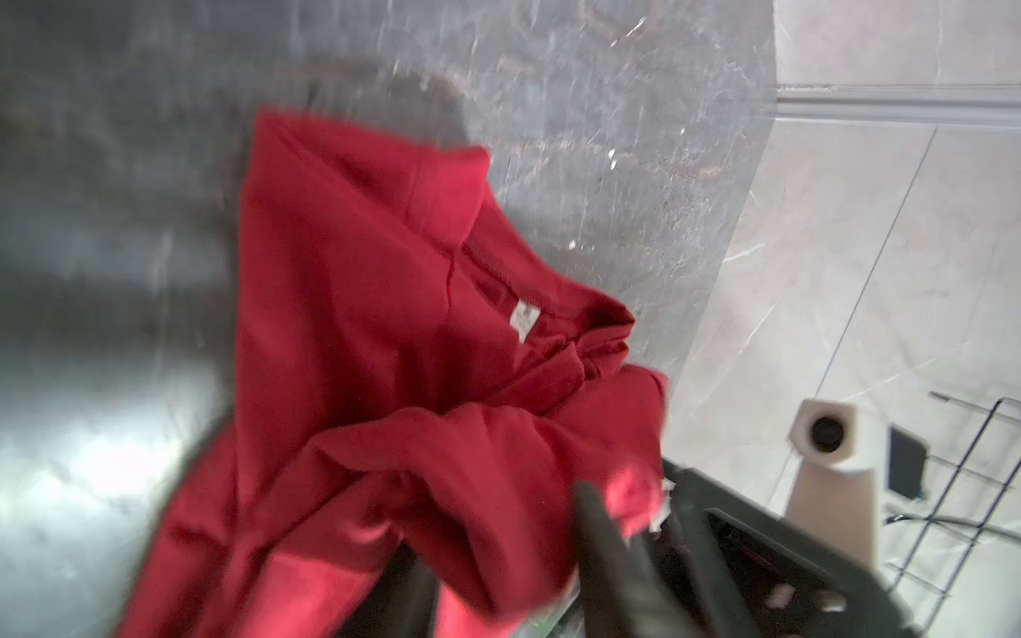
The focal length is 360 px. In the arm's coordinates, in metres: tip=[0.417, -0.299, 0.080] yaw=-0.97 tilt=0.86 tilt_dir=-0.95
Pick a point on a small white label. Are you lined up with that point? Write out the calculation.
Small white label: pixel (526, 313)
Spot straight below the gripper: (507, 512)
Gap right in the image ≈ 0.076 m
Gap up in the image ≈ 0.008 m
Image right, in the arm's axes = (cos(yaw), sin(yaw)) = (cos(-0.97), sin(-0.97)) = (0.565, -0.825)
Image up, in the arm's axes = (-sin(yaw), cos(yaw)) = (0.825, 0.565)
Move = gap right · image right + gap up · image up = 0.076 · (0.565, -0.825) + 0.008 · (0.825, 0.565) = (0.050, -0.058) m
Goal = tip + move = (0.417, -0.299) + (0.050, -0.058) = (0.467, -0.357) m
Length of the move = √(0.050² + (-0.058)²) = 0.077 m
Lined up (within 0.02 m)? 0.077 ≥ 0.02, so no
